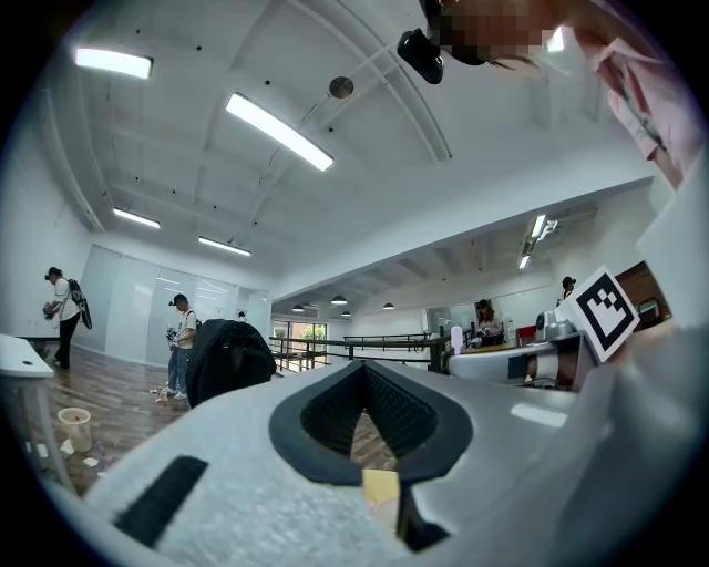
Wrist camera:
Q: The spot at pixel column 324, row 259 — depth?
A: It's roughly 3.08 m from the lens.
Q: Estimate depth: the spot at pixel column 380, row 235.
A: Somewhere near 2.36 m.
Q: Depth of the spot at pixel column 374, row 177 from the viewer?
A: The camera is 2.47 m from the spot at pixel column 374, row 177.
